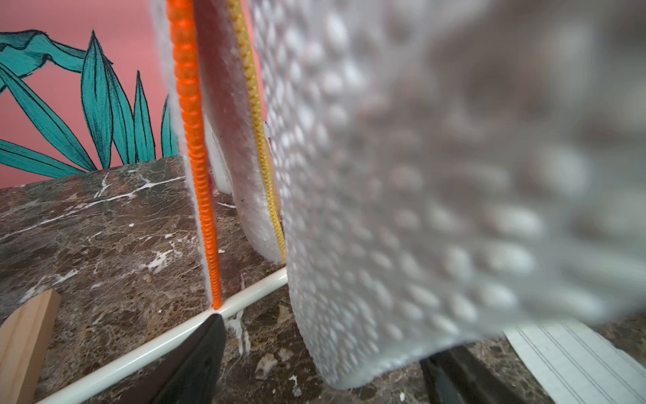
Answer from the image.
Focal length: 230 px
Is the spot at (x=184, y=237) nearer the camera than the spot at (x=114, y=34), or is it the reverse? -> spot at (x=184, y=237)
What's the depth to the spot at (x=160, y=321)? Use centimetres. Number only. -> 19.7
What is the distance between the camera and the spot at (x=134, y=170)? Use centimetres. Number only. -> 38.7
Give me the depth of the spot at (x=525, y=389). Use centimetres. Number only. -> 15.2
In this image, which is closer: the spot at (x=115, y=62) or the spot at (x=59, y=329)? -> spot at (x=59, y=329)
